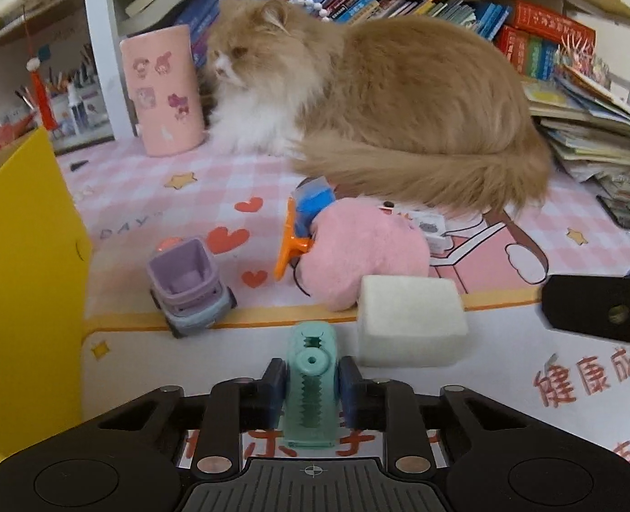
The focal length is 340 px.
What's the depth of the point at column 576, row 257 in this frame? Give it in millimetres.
Maybe 234 mm.
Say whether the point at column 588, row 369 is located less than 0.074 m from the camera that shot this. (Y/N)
N.
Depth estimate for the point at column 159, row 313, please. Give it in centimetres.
I'd estimate 19.7 cm.
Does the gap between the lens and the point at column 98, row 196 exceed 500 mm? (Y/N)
N.
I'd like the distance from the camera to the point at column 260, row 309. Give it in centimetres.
19.9 cm or so.
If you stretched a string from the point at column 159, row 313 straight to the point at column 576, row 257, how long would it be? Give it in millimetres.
It's about 333 mm.
